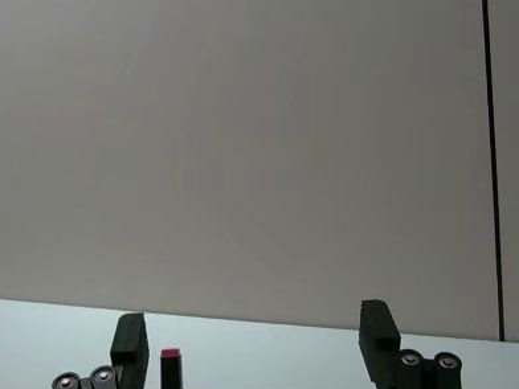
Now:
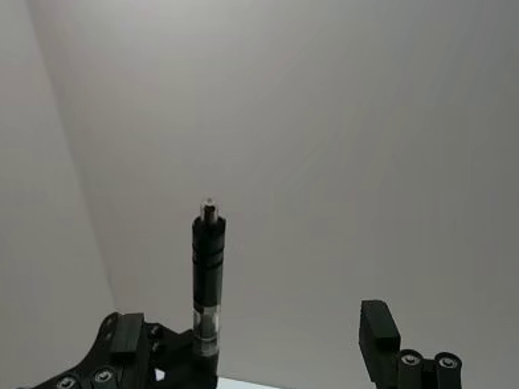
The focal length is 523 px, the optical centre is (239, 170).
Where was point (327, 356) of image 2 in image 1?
[135, 270]
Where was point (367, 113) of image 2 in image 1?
[186, 3]
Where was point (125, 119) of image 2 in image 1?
out of view
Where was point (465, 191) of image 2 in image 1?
[283, 94]
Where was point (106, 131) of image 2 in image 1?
out of view
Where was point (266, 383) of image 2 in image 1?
[69, 303]
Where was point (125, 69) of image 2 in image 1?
out of view
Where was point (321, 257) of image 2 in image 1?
[130, 165]
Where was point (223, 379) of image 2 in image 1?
[19, 302]
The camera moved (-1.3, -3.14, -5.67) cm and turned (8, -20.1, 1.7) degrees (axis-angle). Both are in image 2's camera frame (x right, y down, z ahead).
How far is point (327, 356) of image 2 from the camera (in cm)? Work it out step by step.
Match in image 1: (135, 270)
Lens distortion: small
With the camera's turn undone = (135, 270) rotated by (-8, 20.1, -1.7) degrees = (325, 348)
Parallax in y = 348 - 356 = -8 px, too small to triangulate
Depth: about 72.9 cm
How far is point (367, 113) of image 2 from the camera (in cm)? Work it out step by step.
Match in image 1: (186, 3)
Lens distortion: small
With the camera's turn undone = (186, 3) rotated by (-8, 20.1, -1.7) degrees = (367, 77)
Parallax in y = 77 - 113 = -36 px
Pixels from centre = 77 - 170 = -93 px
Depth = (focal length * move down - pixels from centre * move ahead) / parallax = (523 * (-3.14) - (-93) * (-5.67)) / (-36) = (-1642.22 - 527.31) / (-36) = -2169.53 / (-36) = 60.3 cm
